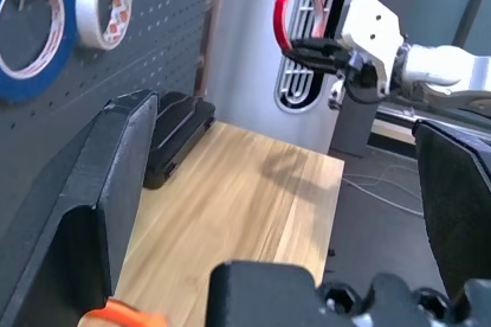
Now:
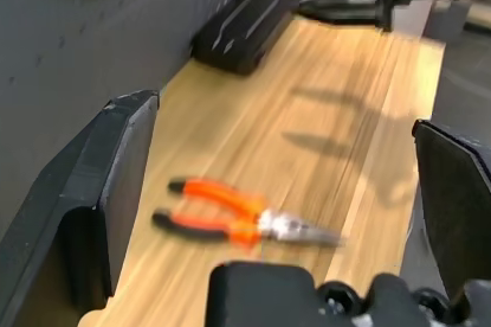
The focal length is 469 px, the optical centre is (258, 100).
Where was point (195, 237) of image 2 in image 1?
out of view
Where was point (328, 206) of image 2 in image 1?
hidden
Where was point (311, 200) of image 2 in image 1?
hidden
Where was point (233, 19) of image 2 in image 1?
hidden
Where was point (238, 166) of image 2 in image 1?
[142, 280]
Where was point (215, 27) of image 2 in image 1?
hidden
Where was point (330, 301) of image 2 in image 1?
on the gripper
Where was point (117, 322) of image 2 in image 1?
out of view
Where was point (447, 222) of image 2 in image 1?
on the gripper
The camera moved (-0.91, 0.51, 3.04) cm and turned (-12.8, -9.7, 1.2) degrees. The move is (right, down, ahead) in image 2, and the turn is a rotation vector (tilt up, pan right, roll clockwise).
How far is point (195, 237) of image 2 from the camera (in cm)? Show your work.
Match in image 1: out of view, so can't triangulate
Depth by eye: about 40.5 cm
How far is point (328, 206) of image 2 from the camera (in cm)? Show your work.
Match in image 1: hidden, so can't triangulate
Depth by eye: about 42.6 cm
